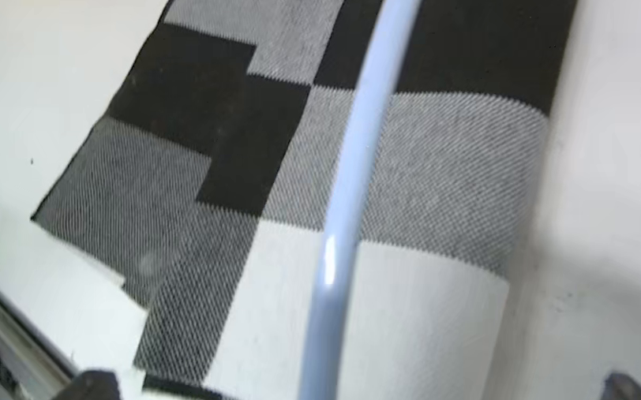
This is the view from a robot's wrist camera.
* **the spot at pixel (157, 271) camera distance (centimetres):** 32
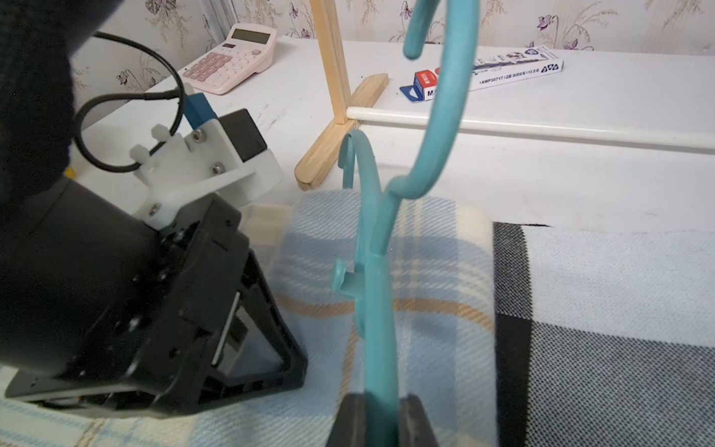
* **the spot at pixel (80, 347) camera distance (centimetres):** 11
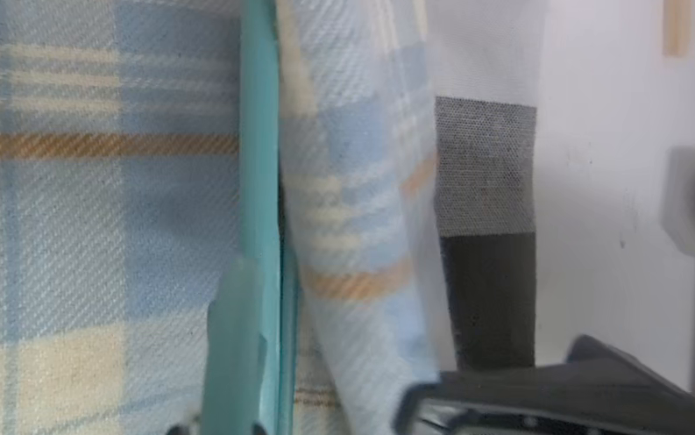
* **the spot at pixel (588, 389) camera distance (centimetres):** 20
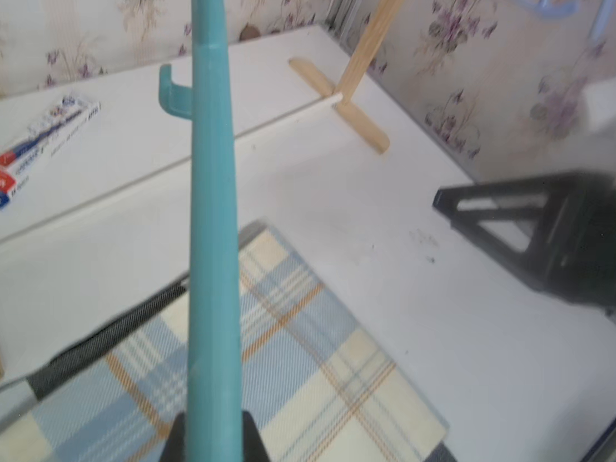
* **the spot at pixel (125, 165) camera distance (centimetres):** 46
